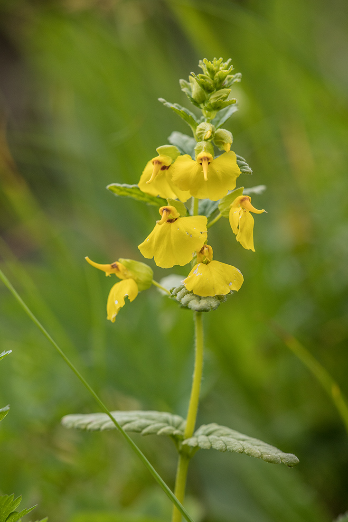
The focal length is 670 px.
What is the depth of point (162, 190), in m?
0.218
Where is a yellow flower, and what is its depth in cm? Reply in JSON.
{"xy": [206, 175], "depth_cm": 19.3}
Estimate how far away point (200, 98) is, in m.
0.208
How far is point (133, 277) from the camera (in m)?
0.221
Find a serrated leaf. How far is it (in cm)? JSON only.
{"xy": [129, 422], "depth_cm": 21.4}
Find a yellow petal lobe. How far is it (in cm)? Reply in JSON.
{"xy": [175, 241], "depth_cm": 19.9}
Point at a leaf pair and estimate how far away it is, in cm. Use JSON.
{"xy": [177, 433], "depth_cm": 21.1}
